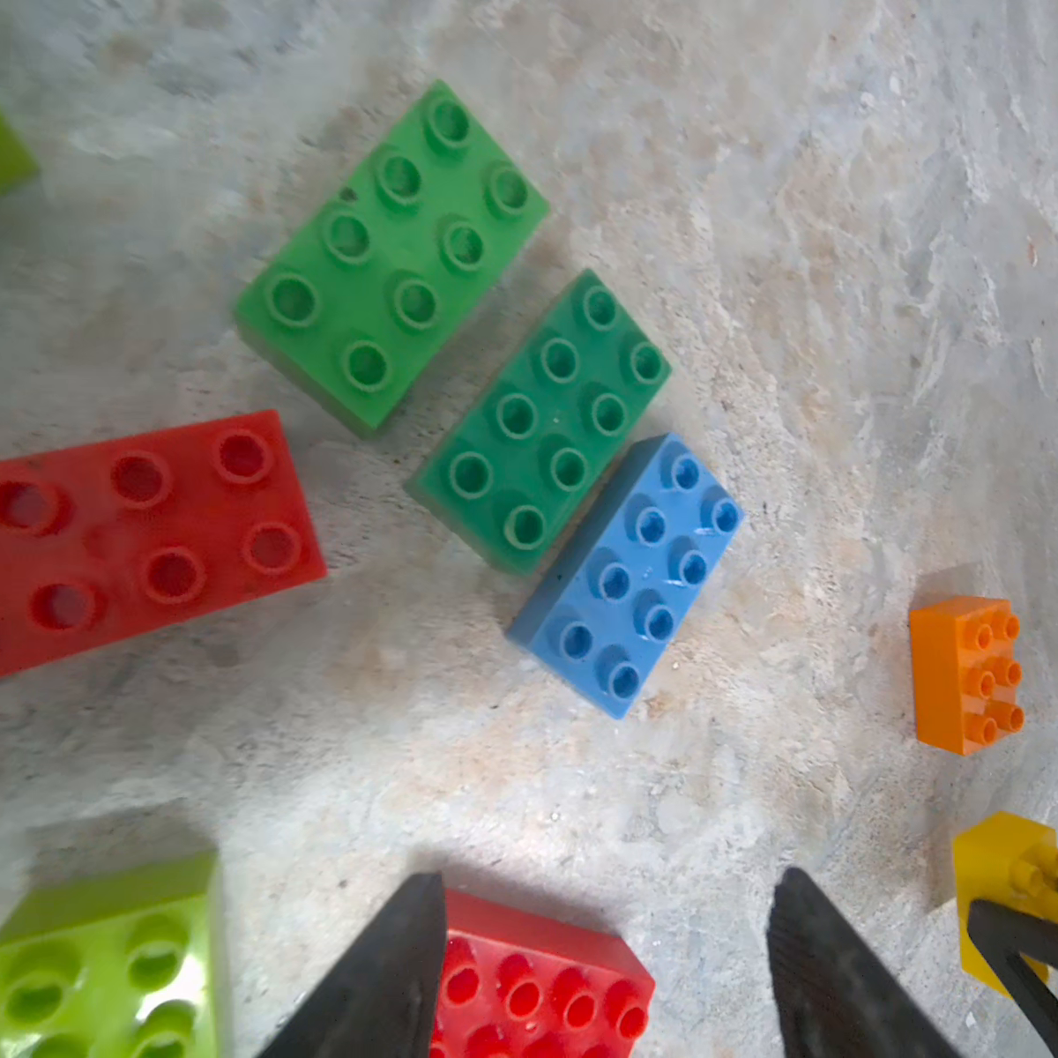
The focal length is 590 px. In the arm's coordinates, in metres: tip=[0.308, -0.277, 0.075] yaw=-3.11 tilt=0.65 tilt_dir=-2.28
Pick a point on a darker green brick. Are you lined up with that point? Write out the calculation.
Darker green brick: at (542, 421)
Spot straight below the gripper: (501, 769)
Gap right in the image ≈ 0.003 m
Gap up in the image ≈ 0.078 m
Image right, in the arm's axes = (cos(yaw), sin(yaw)) = (cos(-3.11), sin(-3.11)) = (-1.000, -0.032)
Image up, in the arm's axes = (-sin(yaw), cos(yaw)) = (0.032, -1.000)
Move = gap right × image right + gap up × image up = 0.003 × (-1.000, -0.032) + 0.078 × (0.032, -1.000) = (-0.001, -0.078) m
Goal = tip + move = (0.308, -0.277) + (-0.001, -0.078) = (0.307, -0.355) m
Length of the move = √((-0.001)² + (-0.078)²) = 0.078 m
Lined up (within 0.02 m)? 0.078 ≥ 0.02, so no
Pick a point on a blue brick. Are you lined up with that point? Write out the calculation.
Blue brick: at (629, 572)
Spot straight below the gripper: (501, 769)
Gap right in the image ≈ 0.024 m
Gap up in the image ≈ 0.046 m
Image right, in the arm's axes = (cos(yaw), sin(yaw)) = (cos(-3.11), sin(-3.11)) = (-1.000, -0.032)
Image up, in the arm's axes = (-sin(yaw), cos(yaw)) = (0.032, -1.000)
Move = gap right × image right + gap up × image up = 0.024 × (-1.000, -0.032) + 0.046 × (0.032, -1.000) = (-0.023, -0.047) m
Goal = tip + move = (0.308, -0.277) + (-0.023, -0.047) = (0.285, -0.324) m
Length of the move = √((-0.023)² + (-0.047)²) = 0.052 m
Lined up (within 0.02 m)? 0.052 ≥ 0.02, so no
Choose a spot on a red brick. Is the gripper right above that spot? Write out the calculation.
Red brick: at (547, 979)
Spot straight below the gripper: (501, 769)
Gap right in the image ≈ 0.008 m
Gap up in the image ≈ -0.045 m
Image right, in the arm's axes = (cos(yaw), sin(yaw)) = (cos(-3.11), sin(-3.11)) = (-1.000, -0.032)
Image up, in the arm's axes = (-sin(yaw), cos(yaw)) = (0.032, -1.000)
Move = gap right × image right + gap up × image up = 0.008 × (-1.000, -0.032) + (-0.045) × (0.032, -1.000) = (-0.009, 0.045) m
Goal = tip + move = (0.308, -0.277) + (-0.009, 0.045) = (0.299, -0.232) m
Length of the move = √((-0.009)² + 0.045²) = 0.046 m
Lined up (within 0.02 m)? 0.046 ≥ 0.02, so no
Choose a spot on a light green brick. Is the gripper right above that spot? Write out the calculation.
Light green brick: at (390, 256)
Spot straight below the gripper: (501, 769)
Gap right in the image ≈ -0.028 m
Gap up in the image ≈ 0.105 m
Image right, in the arm's axes = (cos(yaw), sin(yaw)) = (cos(-3.11), sin(-3.11)) = (-1.000, -0.032)
Image up, in the arm's axes = (-sin(yaw), cos(yaw)) = (0.032, -1.000)
Move = gap right × image right + gap up × image up = -0.028 × (-1.000, -0.032) + 0.105 × (0.032, -1.000) = (0.031, -0.104) m
Goal = tip + move = (0.308, -0.277) + (0.031, -0.104) = (0.339, -0.381) m
Length of the move = √(0.031² + (-0.104)²) = 0.109 m
Lined up (within 0.02 m)? 0.109 ≥ 0.02, so no
